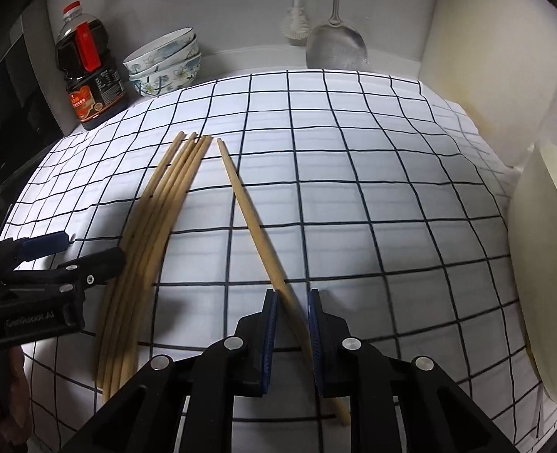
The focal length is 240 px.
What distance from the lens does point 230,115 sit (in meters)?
0.24

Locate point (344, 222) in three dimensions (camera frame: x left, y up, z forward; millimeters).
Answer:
(-44, 3, 154)

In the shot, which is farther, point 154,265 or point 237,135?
point 237,135

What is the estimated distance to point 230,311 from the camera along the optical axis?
4.88 inches

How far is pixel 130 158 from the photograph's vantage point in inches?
8.47

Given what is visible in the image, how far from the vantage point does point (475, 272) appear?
12.3cm

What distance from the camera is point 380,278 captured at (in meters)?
0.13

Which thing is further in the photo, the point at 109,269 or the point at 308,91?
the point at 308,91

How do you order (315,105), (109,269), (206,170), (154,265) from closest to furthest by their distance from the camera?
(109,269), (154,265), (206,170), (315,105)

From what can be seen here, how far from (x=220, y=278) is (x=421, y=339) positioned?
0.12 meters

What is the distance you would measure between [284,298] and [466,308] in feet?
0.39

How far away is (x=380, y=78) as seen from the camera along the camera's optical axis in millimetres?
255

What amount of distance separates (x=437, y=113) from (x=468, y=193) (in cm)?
15.1

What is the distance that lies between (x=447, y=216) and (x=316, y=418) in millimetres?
169

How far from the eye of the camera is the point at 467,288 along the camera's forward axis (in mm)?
118

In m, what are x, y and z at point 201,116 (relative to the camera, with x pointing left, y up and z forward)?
(0.091, 0.130, 0.246)

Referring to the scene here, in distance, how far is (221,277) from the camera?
0.447 ft

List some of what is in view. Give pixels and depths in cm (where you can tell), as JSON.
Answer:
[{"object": "single chopstick", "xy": [251, 216], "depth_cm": 15.8}, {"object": "cream holder", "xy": [551, 290]}]
